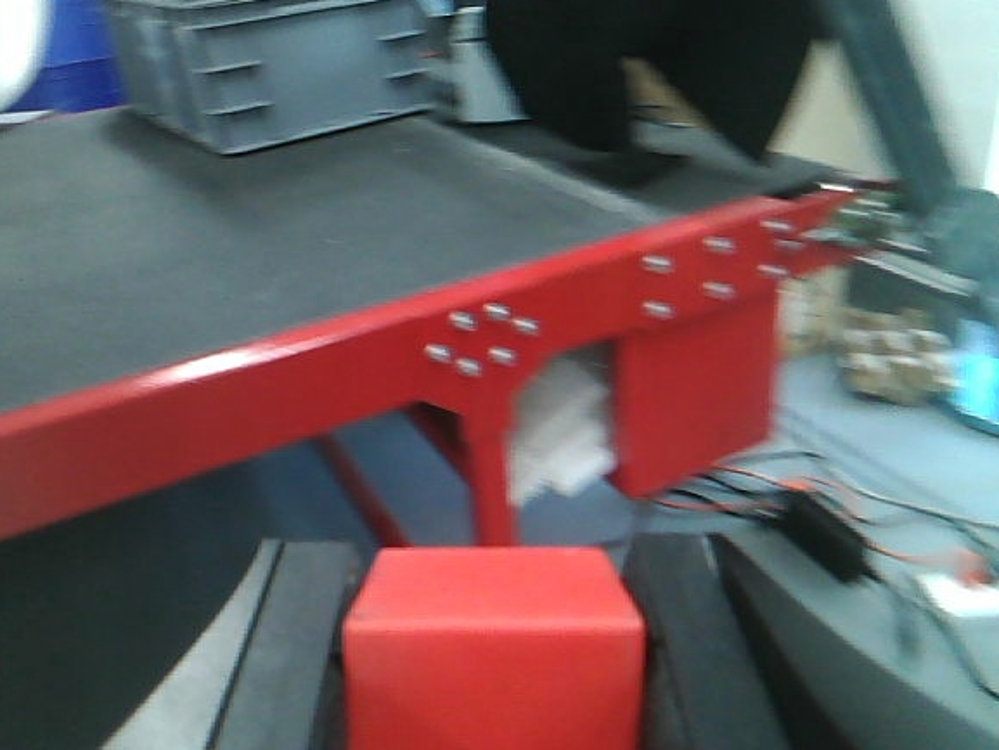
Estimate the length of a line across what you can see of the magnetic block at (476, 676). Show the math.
Real size ≈ 3.3 cm
Endpoints: (345, 676), (643, 676)
Size in pixels = 643 - 345 = 298 px
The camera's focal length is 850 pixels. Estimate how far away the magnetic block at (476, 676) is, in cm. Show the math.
Distance = focal length · real size / size in pixels = 850 · 3.3 / 298 = 9.4 cm
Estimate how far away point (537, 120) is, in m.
1.22
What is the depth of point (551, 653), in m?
0.10
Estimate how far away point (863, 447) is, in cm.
185.6
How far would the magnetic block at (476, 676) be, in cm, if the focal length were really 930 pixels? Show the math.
Distance = focal length · real size / size in pixels = 930 · 3.3 / 298 = 10.3 cm
